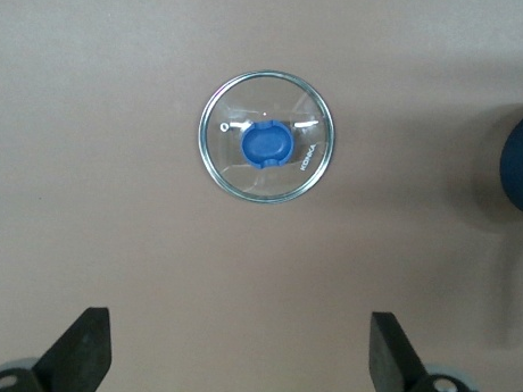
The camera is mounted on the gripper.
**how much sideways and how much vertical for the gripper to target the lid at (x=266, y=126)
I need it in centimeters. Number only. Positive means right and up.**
[0.7, 8.2]

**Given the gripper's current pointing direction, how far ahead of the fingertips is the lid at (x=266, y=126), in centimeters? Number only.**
36.4

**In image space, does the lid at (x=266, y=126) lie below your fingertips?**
no

